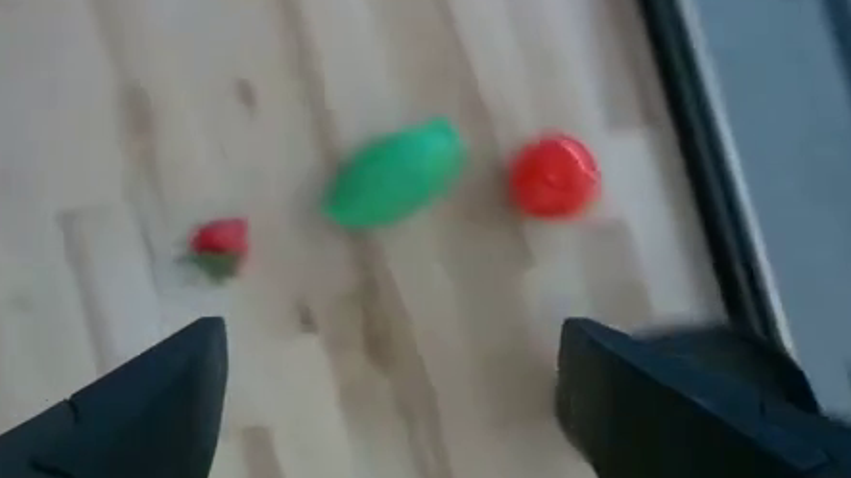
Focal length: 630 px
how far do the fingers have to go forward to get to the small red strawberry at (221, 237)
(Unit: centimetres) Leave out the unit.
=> 23.6
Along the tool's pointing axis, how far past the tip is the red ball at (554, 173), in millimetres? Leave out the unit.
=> 269
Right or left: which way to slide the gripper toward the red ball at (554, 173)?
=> right
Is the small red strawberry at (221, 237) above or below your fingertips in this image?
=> above
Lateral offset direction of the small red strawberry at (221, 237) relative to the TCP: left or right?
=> left
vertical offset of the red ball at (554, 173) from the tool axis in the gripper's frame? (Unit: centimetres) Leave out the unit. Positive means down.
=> 4.1
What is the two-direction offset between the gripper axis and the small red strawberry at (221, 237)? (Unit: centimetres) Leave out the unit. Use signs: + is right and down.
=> -8.5, 6.9
